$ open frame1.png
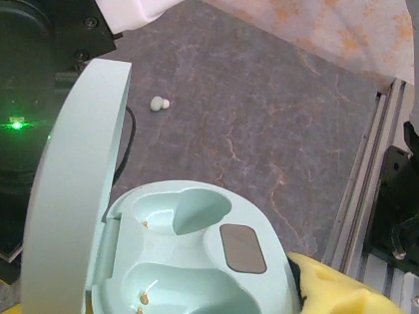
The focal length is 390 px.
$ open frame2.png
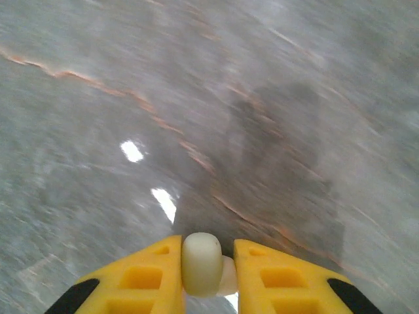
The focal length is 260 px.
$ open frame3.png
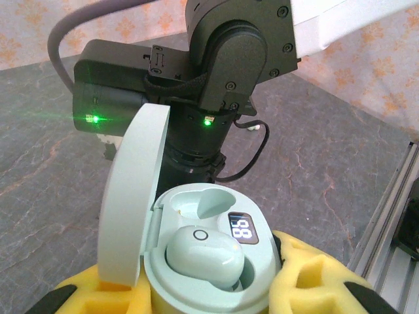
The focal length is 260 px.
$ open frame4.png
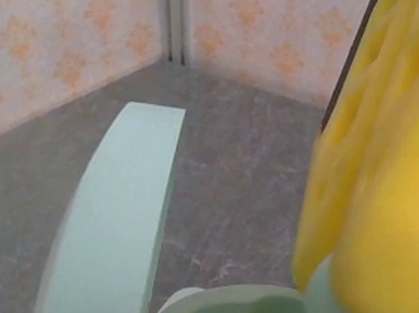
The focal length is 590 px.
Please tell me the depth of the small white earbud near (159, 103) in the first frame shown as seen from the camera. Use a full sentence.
The range from the camera to the small white earbud near (159, 103) in the first frame shown is 51.3cm.
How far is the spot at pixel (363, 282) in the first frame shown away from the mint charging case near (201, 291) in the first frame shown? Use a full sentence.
The 3D distance between the spot at pixel (363, 282) in the first frame shown and the mint charging case near (201, 291) in the first frame shown comes to 40.0cm.
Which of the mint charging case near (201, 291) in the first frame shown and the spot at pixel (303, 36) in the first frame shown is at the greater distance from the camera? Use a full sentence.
Of the mint charging case near (201, 291) in the first frame shown and the spot at pixel (303, 36) in the first frame shown, the one with the larger depth is the spot at pixel (303, 36) in the first frame shown.
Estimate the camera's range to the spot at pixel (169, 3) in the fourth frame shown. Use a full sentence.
The estimated depth of the spot at pixel (169, 3) in the fourth frame shown from the camera is 94.9cm.
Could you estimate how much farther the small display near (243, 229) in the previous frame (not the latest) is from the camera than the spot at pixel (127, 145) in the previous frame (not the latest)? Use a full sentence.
Subtracting the depth of the spot at pixel (127, 145) in the previous frame (not the latest) from that of the small display near (243, 229) in the previous frame (not the latest) gives 2.1cm.
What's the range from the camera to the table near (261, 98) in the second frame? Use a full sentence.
The table near (261, 98) in the second frame has a depth from the camera of 8.5cm.
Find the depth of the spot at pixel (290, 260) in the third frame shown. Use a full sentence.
Relative to the camera, the spot at pixel (290, 260) in the third frame shown sits at a depth of 7.0cm.
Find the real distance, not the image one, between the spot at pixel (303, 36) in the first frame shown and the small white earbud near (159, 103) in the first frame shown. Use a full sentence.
Going straight from the spot at pixel (303, 36) in the first frame shown to the small white earbud near (159, 103) in the first frame shown covers 39.6cm.
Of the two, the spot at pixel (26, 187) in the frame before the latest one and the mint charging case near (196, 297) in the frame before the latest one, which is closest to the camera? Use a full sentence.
Of the mint charging case near (196, 297) in the frame before the latest one and the spot at pixel (26, 187) in the frame before the latest one, the one nearer the lens is the mint charging case near (196, 297) in the frame before the latest one.
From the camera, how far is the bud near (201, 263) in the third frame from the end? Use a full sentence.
Seen from the camera, the bud near (201, 263) in the third frame from the end lies at a depth of 8.2cm.
